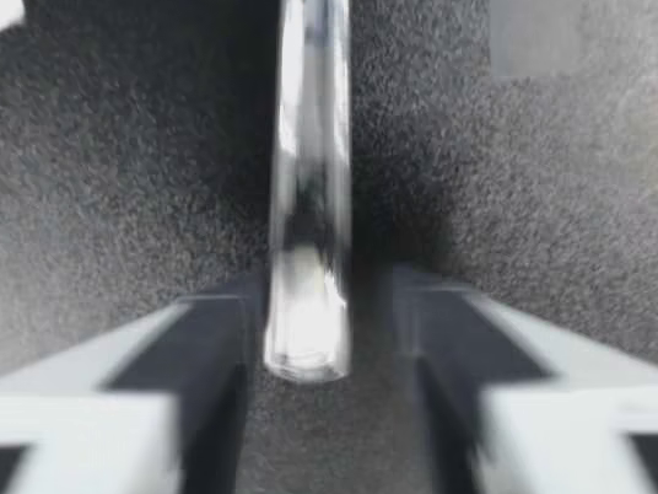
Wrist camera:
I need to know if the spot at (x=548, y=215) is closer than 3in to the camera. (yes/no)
No
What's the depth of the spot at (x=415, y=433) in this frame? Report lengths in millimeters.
Approximately 189mm
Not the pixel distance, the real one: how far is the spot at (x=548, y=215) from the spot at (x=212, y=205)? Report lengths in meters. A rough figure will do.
Approximately 0.07m
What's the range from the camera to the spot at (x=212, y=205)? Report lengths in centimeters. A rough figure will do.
Approximately 17cm
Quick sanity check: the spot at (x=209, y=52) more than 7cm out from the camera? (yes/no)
Yes
